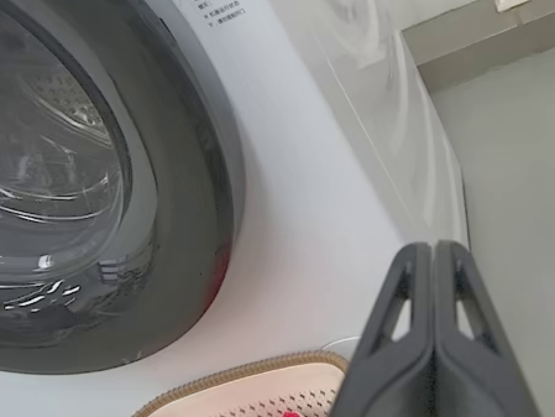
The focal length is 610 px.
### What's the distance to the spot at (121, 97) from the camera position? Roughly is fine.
0.45 metres

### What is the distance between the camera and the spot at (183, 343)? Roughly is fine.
0.65 metres

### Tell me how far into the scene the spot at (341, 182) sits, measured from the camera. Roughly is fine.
0.49 metres

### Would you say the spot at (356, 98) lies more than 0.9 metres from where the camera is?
no

